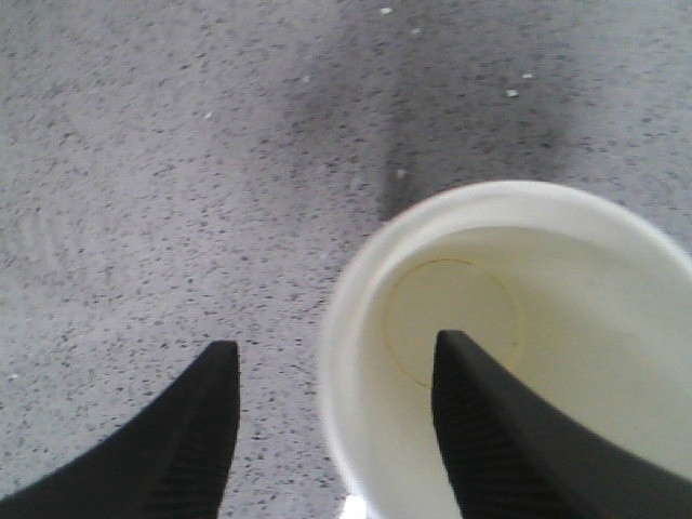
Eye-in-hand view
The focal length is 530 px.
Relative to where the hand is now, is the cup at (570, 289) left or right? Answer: right
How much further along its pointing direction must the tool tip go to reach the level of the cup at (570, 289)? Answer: 1.7 inches
